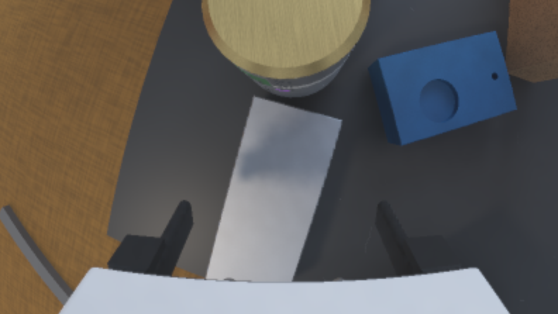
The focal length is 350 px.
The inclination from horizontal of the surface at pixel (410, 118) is 0°.
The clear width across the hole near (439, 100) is 3 centimeters.
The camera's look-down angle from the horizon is 83°.
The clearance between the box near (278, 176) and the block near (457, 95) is 3 centimeters.
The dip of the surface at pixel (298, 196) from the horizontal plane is 0°.
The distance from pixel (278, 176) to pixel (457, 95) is 13 centimeters.
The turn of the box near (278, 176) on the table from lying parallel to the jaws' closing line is 74°.
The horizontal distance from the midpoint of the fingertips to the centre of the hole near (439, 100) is 11 centimeters.
